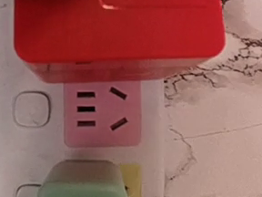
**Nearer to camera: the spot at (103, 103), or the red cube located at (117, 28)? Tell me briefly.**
the red cube located at (117, 28)

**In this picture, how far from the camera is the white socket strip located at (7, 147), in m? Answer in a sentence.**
The white socket strip located at (7, 147) sits about 0.130 m away.

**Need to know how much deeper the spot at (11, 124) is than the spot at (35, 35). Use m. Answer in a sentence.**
That's about 0.054 m.

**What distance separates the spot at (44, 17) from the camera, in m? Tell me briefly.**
Estimated at 0.077 m.

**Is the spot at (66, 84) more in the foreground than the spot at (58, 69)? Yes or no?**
No.

